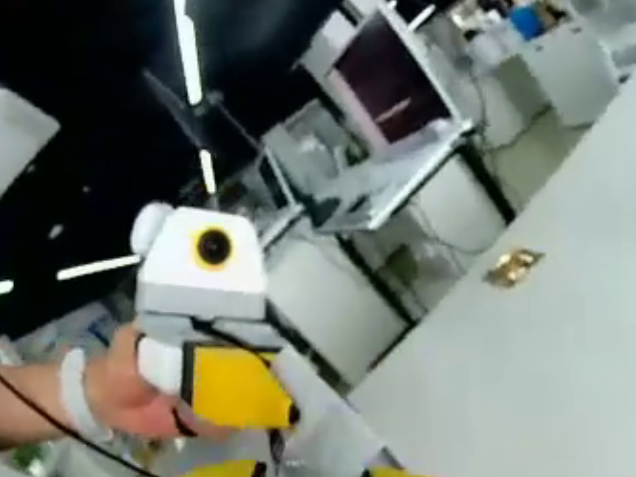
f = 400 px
nearer the camera, pixel (x=610, y=90) or pixel (x=182, y=112): Pixel (x=182, y=112).
Distance (pixel (x=182, y=112), pixel (x=393, y=108)): 83 centimetres.
true distance pixel (x=125, y=376) to pixel (x=424, y=393): 27 centimetres.
pixel (x=424, y=393) z distance from camera: 37 centimetres.
depth at pixel (x=393, y=108): 73 centimetres.
proximity winner pixel (x=590, y=181) vs pixel (x=125, y=376): Pixel (x=125, y=376).
pixel (x=368, y=106) distance from lens: 80 centimetres.
pixel (x=610, y=90)–pixel (x=590, y=181) distance: 220 centimetres.
